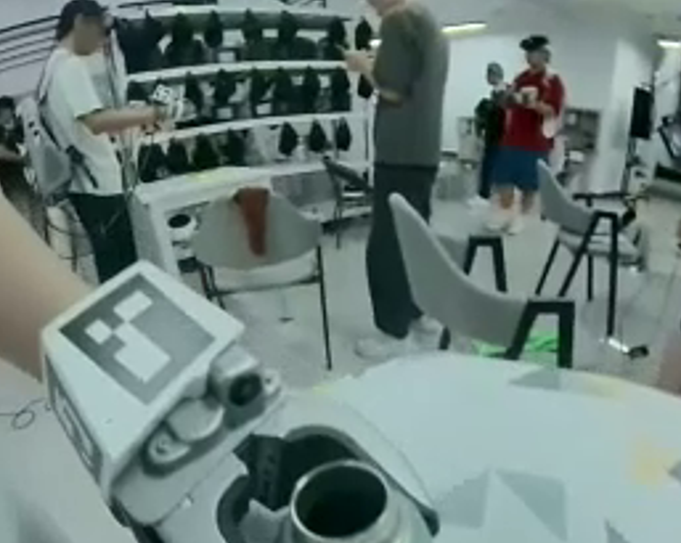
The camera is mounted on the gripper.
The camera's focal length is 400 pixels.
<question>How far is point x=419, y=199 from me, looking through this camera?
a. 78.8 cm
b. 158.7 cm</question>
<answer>b</answer>
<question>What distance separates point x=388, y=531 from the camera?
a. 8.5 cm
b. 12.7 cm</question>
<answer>b</answer>
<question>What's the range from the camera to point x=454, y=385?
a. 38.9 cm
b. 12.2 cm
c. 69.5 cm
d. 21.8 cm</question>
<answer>a</answer>
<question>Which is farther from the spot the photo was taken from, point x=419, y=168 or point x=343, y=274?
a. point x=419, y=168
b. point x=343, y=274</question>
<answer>b</answer>
